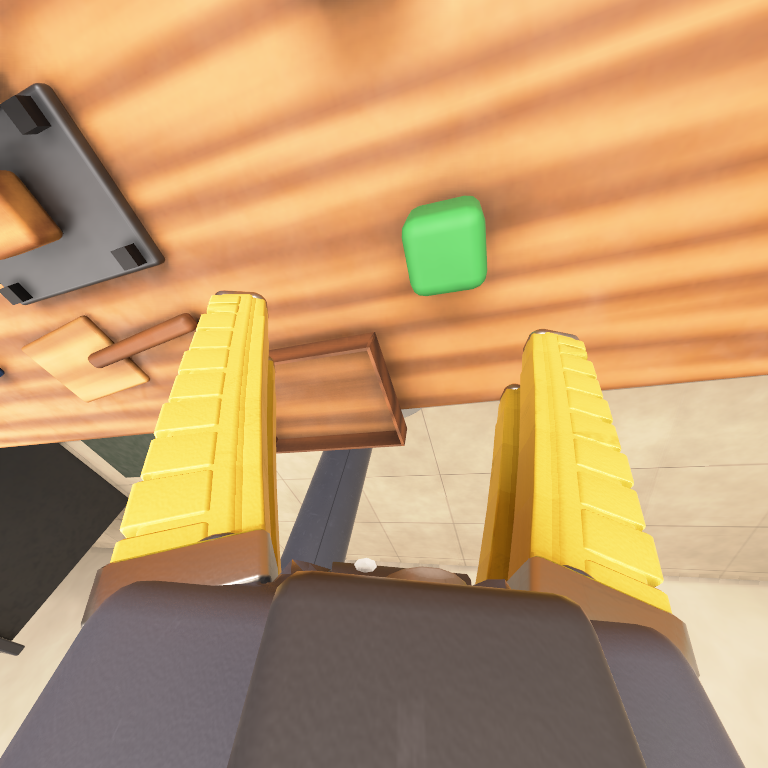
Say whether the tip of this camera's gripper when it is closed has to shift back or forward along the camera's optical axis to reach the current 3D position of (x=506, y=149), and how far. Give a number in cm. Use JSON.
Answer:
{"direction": "forward", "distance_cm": 5.2}

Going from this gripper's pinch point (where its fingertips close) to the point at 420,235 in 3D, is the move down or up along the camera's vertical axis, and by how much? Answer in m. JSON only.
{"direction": "up", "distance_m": 0.075}

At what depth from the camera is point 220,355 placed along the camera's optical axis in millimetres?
95

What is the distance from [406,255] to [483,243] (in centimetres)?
4.6

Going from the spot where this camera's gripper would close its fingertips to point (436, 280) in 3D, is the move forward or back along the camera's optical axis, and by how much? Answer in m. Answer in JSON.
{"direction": "forward", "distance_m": 0.059}

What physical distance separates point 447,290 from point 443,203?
53 mm

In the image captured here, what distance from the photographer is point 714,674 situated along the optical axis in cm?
167.3

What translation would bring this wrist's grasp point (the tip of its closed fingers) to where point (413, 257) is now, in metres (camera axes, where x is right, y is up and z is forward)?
(0.014, 0.065, 0.053)

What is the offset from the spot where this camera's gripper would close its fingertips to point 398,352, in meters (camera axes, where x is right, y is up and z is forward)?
(0.009, 0.017, 0.158)

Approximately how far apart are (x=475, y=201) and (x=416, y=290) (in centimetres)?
6.2

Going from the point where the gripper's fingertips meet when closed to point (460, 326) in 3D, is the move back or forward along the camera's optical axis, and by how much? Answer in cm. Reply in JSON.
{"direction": "forward", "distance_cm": 13.1}

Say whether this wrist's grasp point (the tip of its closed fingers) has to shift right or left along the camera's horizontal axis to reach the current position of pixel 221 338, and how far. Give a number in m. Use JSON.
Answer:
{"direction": "left", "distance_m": 0.056}

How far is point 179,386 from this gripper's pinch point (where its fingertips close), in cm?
8.6

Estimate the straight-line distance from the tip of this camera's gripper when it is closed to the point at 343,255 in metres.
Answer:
0.145

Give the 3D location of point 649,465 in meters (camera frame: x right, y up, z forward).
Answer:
(1.208, -0.371, 1.476)

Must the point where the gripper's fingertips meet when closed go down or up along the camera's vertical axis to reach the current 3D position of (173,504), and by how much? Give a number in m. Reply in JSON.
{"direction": "down", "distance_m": 0.035}

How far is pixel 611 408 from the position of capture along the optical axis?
1.315 meters

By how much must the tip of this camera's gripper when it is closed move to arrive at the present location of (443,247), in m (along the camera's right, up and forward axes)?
(0.031, 0.068, 0.046)

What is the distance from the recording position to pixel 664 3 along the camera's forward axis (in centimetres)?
15.5

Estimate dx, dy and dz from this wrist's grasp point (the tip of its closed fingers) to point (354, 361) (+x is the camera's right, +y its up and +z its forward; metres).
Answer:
(-0.033, 0.009, 0.167)
